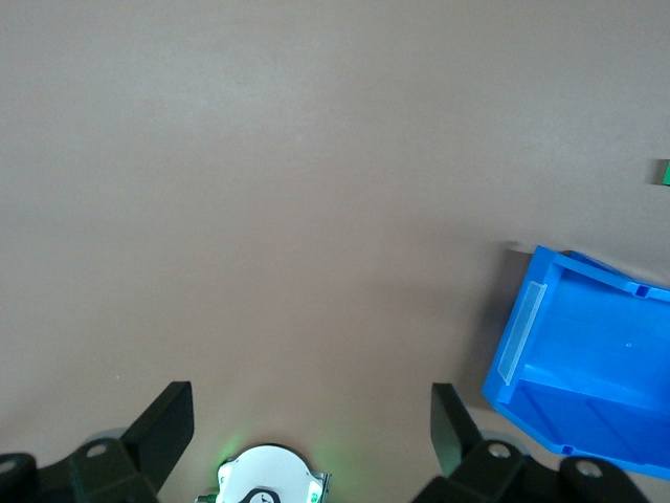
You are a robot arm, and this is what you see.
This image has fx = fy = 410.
What depth would a depth sensor at the camera report for the bin at [565, 347] (meters)?

0.630

Let me check the distance from the bin at [565, 347] to pixel [93, 276]. Report lengths in meters.

0.765

the depth at pixel [484, 78] (meters)?

0.548

What's the range from the camera to pixel [476, 73] (meters)?

0.548

